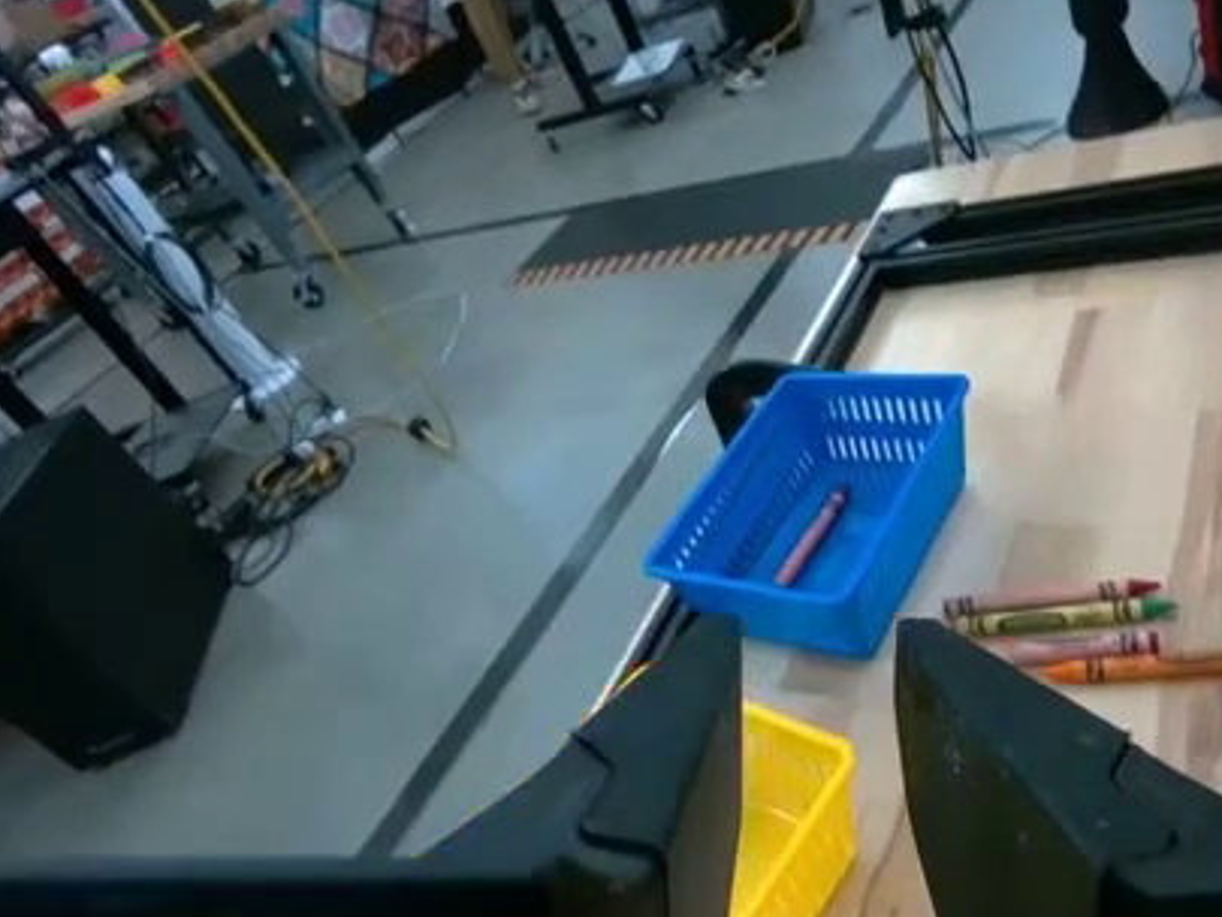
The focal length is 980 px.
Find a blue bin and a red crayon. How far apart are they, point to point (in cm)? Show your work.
Blue bin: at (861, 432), depth ≈ 53.6 cm
Red crayon: at (840, 493), depth ≈ 52.6 cm
Gap in the image plane ≈ 3.5 cm
Depth gap = 53.6 - 52.6 = 1.0 cm
Straight-line distance = √(gap in the image plane² + depth gap²) = √(3.5² + 1.0²) = 3.6 cm
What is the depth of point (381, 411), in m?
2.979
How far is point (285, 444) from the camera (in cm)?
300.7
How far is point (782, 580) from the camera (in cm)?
49.1
